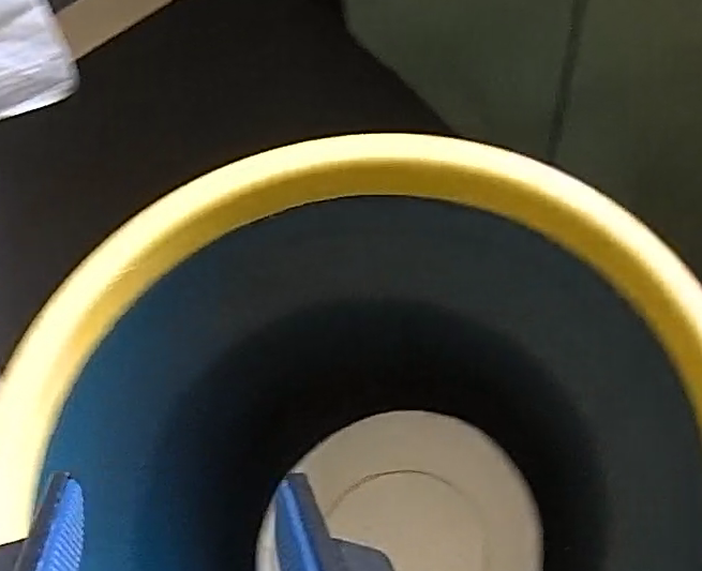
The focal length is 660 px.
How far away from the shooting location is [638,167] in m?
0.587

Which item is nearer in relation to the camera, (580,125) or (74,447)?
(74,447)

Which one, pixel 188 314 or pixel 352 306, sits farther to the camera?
pixel 352 306

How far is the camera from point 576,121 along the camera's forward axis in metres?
0.639

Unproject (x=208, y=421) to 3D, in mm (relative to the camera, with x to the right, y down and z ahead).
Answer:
(-52, 51, 239)

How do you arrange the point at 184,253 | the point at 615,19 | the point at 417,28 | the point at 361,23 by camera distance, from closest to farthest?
1. the point at 184,253
2. the point at 615,19
3. the point at 417,28
4. the point at 361,23

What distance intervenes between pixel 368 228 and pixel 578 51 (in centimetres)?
44.6

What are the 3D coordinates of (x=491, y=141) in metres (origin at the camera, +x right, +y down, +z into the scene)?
(0.188, -0.184, 0.837)

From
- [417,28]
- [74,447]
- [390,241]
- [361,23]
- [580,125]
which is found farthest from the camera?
[361,23]

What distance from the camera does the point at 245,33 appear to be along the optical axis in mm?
1070

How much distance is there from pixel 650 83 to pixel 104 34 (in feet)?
3.275

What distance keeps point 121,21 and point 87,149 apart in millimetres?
308

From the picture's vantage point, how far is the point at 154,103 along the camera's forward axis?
103.7 centimetres

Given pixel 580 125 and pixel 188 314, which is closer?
pixel 188 314

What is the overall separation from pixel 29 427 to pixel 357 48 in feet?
3.126

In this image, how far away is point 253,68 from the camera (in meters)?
1.035

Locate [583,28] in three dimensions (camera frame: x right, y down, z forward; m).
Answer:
(0.218, -0.224, 0.533)

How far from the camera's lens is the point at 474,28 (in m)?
0.690

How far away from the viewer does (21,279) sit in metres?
0.927

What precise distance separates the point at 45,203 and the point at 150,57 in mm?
326

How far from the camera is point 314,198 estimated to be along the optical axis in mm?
209

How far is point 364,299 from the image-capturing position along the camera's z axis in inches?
9.63
